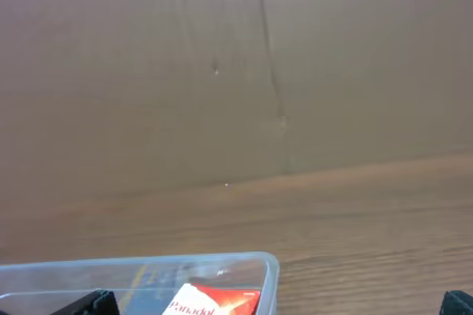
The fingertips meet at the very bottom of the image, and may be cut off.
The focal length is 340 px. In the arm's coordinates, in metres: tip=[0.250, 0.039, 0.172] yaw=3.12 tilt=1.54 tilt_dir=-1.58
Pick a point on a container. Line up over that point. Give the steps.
Container: pixel (25, 289)
Spot straight below the gripper: below the picture
Gap right in the picture ≈ -0.283 m
Gap up in the picture ≈ 0.185 m
Picture right, in the arm's axes = (cos(yaw), sin(yaw)) = (cos(3.12), sin(3.12)) = (-1.000, 0.022)
Picture up, in the arm's axes = (-sin(yaw), cos(yaw)) = (-0.022, -1.000)
Move = gap right × picture right + gap up × picture up = -0.283 × (-1.000, 0.022) + 0.185 × (-0.022, -1.000) = (0.279, -0.191) m
Target = tip + move = (0.250, 0.039) + (0.279, -0.191) = (0.529, -0.152) m
Distance to move = √(0.279² + (-0.191)²) = 0.338 m
Lined up already (within 0.02 m)? 0.338 ≥ 0.02, so no
